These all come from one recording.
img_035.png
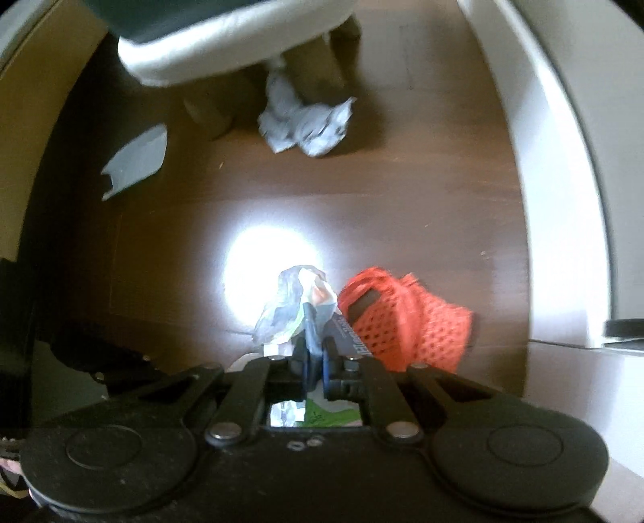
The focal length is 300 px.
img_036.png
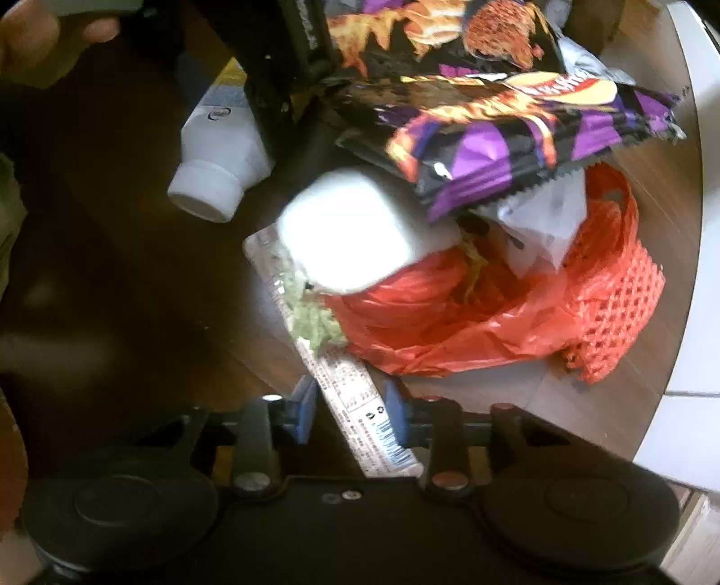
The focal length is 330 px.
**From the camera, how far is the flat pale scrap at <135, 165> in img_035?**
It's roughly 35.4 cm from the lens.

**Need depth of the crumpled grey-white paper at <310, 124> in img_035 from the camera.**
It's about 27.0 cm away.

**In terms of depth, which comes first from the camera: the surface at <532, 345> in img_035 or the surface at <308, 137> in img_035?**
The surface at <532, 345> in img_035, I think.

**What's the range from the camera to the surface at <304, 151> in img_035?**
The camera is 29.6 cm from the surface at <304, 151> in img_035.

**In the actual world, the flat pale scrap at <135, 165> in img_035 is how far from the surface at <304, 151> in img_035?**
Straight line: 25.8 cm.

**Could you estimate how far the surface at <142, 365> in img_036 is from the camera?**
Estimated at 16.4 cm.

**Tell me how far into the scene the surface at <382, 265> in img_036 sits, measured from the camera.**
I'd estimate 11.1 cm.

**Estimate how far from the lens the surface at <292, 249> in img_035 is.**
Around 28.3 cm.

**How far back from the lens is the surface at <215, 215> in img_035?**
Close to 31.1 cm.

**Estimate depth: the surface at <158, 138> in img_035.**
The depth is 35.1 cm.

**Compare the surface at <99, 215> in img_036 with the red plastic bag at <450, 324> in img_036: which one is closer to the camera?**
The red plastic bag at <450, 324> in img_036, I think.

